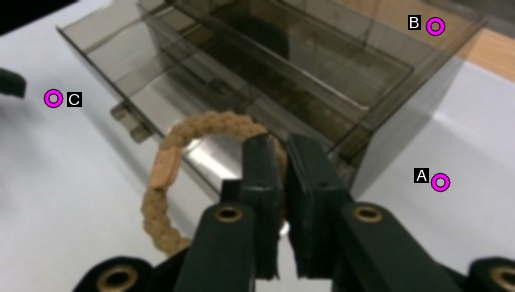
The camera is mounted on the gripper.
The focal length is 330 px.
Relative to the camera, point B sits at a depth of 237 mm.
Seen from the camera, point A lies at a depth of 263 mm.
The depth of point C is 342 mm.
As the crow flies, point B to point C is 360 mm.
